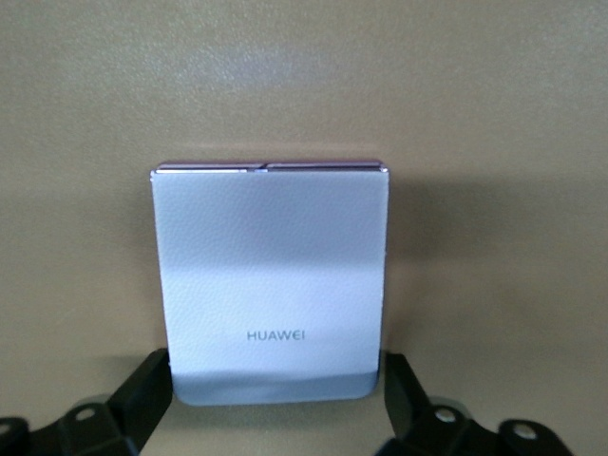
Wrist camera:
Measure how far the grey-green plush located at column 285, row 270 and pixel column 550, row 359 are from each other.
No grey-green plush in view, so I can't say.

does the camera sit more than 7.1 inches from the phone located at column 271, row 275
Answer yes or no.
no

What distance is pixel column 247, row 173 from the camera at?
about 4.6 inches

